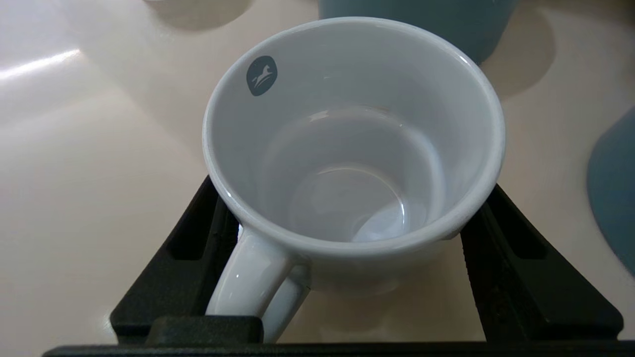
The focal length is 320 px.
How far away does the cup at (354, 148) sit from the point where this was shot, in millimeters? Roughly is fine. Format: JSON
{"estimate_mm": 128}
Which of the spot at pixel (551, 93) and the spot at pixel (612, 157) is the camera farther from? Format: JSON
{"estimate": "spot at pixel (551, 93)"}
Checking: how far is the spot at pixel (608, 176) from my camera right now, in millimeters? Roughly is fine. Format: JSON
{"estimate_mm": 131}
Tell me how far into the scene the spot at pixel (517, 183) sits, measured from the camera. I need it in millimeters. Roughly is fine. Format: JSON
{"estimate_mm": 152}
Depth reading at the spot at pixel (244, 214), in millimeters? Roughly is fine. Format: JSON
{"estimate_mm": 70}
